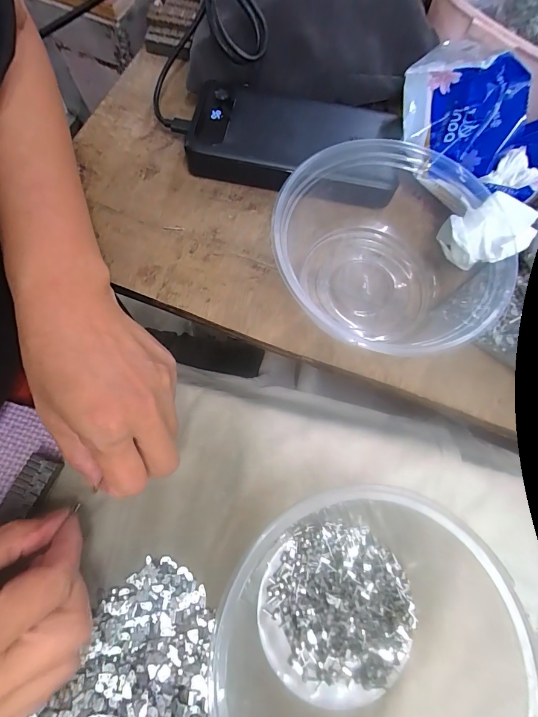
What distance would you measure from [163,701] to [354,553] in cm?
13.2

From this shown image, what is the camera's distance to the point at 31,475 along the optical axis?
22.2 cm

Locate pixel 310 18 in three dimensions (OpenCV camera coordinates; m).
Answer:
(0.029, -0.237, 0.249)

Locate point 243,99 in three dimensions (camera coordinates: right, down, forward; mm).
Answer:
(-19, -189, 262)

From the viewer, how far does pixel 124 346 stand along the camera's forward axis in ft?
0.658

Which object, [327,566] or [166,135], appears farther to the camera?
[166,135]

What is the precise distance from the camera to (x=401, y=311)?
25.0 centimetres

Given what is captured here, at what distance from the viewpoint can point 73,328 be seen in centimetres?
18.5

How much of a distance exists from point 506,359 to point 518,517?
0.365 feet

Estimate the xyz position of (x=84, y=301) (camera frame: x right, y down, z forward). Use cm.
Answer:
(-10.0, -3.1, 19.4)

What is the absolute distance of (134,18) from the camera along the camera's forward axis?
1.354ft

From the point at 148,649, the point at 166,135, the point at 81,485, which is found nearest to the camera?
the point at 148,649

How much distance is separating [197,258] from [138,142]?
11.5cm

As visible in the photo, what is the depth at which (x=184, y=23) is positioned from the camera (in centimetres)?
30.5

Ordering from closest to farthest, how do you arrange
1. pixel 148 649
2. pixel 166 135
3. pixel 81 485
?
pixel 148 649, pixel 81 485, pixel 166 135

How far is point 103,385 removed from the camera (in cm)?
18.2

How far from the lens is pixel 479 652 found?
206 millimetres

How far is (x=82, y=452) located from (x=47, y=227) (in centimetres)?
12.6

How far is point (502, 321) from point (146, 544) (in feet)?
0.866

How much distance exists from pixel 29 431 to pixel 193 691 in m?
0.184

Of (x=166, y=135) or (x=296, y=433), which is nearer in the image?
(x=296, y=433)

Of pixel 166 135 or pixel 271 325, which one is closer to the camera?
pixel 271 325

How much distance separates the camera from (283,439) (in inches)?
9.76
